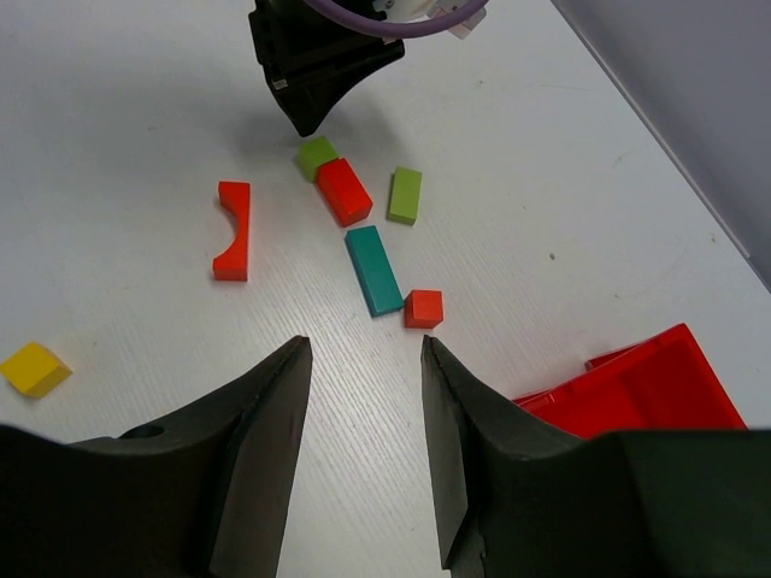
If the goal is clearance from the red block located at (349, 201), is the correct sideways move for the gripper right or left? right
From the camera's perspective, does the hand sit right or left of the small red cube located at (424, 310)? left
State whether the gripper appears to the left or right of the green bar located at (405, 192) in the photo. left
Is the teal block located at (383, 298) farther than 600 millimeters from the gripper's fingertips by straight-line distance? Return a boolean. false
With respect to the image's vertical axis, is the teal block located at (383, 298) displaced down or up from the red block located at (349, 201)? down
To bring the red block located at (349, 201) over to the small red cube located at (424, 310), does the robot need to move it down or up in the image? down
